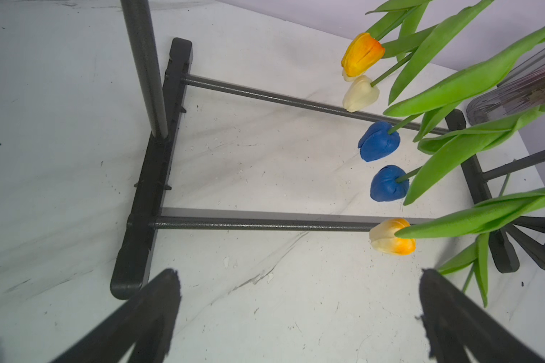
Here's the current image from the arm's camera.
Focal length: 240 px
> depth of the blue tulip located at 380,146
about 25.9 cm
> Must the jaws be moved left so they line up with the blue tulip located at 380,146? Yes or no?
no
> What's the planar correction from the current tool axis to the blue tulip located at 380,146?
right: 8.4 cm, down: 3.0 cm
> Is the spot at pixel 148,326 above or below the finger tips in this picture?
below
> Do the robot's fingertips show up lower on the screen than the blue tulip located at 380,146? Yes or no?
yes
